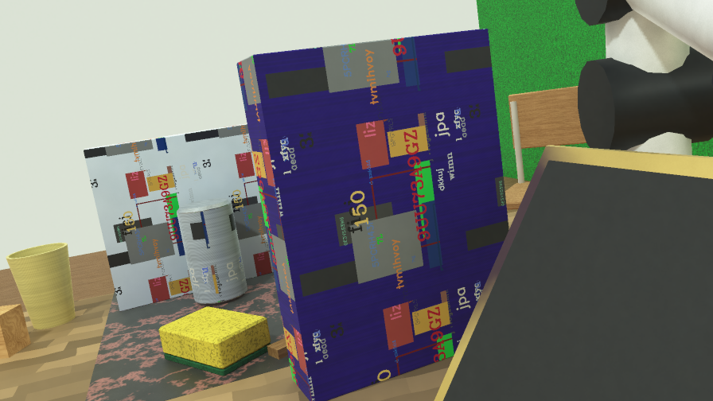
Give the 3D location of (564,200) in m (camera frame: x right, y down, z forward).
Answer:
(0.101, 0.000, 0.290)

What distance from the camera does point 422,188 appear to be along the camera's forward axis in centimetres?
46.9

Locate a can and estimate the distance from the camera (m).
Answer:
(212,251), 0.710 m

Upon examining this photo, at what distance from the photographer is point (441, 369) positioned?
478 mm

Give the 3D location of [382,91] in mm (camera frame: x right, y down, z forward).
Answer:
(19, -81, 447)

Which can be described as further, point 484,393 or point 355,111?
point 355,111

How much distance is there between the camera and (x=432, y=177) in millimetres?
472

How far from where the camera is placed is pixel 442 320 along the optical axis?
0.489m

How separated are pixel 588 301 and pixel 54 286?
67.0cm

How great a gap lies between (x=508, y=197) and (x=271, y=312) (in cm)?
184.8

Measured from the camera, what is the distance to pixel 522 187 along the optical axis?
8.349ft

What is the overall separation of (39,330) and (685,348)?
0.736 metres

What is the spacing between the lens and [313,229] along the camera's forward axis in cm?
43.6

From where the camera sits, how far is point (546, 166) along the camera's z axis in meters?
0.316

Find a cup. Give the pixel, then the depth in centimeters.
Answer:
[44,283], 72.1 centimeters

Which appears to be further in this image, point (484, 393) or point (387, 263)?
point (387, 263)

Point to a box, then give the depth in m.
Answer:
[376,200], 0.454 m

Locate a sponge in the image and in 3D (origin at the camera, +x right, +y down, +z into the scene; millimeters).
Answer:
(216, 340), at (-123, 122, 522)

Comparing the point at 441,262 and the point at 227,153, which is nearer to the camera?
the point at 441,262

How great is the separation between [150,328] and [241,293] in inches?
4.48

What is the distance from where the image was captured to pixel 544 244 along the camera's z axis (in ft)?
0.954
